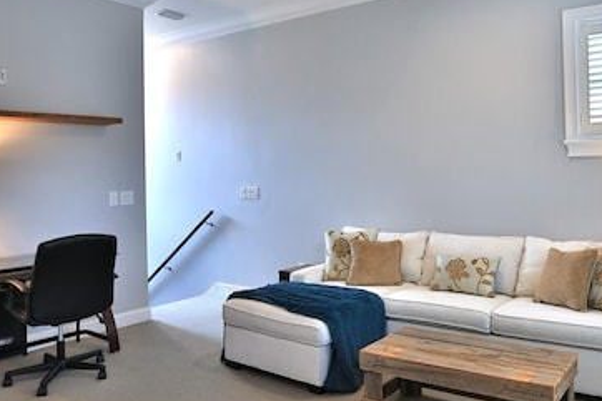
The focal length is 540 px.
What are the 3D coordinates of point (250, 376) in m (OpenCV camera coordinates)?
(-0.32, 1.18, 3.77)

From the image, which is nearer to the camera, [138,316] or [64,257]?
[64,257]

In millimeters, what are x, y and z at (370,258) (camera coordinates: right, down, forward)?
(563, 461, 4299)

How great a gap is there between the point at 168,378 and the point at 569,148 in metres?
3.27

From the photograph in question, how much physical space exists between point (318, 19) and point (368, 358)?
3.59 meters

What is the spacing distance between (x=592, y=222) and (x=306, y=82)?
301 cm

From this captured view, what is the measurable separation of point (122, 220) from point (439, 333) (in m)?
3.28

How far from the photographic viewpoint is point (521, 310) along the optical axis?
130 inches

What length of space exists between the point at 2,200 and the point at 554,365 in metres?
4.09

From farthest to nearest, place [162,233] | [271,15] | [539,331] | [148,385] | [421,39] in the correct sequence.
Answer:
[162,233]
[271,15]
[421,39]
[148,385]
[539,331]

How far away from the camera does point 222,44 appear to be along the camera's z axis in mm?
6205

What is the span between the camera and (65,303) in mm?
3721

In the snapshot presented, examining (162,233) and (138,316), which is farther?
(162,233)

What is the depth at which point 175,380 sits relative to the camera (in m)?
3.79

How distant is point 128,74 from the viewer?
5.25m

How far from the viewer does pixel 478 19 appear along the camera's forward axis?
13.9 ft

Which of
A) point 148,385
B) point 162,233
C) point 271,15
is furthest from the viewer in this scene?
point 162,233

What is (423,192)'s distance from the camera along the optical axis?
4.66 meters

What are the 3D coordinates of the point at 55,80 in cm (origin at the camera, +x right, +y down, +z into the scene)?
(-202, -101, 477)

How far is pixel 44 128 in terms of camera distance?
4.70m

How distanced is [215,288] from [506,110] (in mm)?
3804

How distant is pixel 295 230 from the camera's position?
562 cm

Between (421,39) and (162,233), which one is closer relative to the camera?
(421,39)
